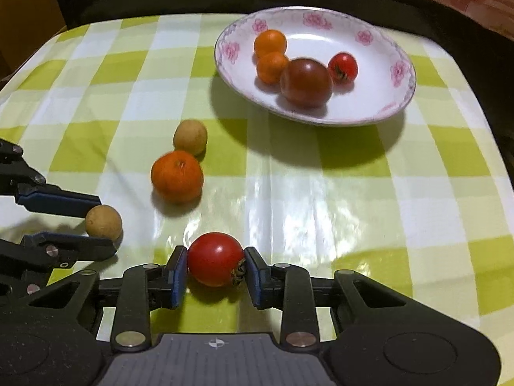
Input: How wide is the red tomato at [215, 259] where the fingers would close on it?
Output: 2.5 centimetres
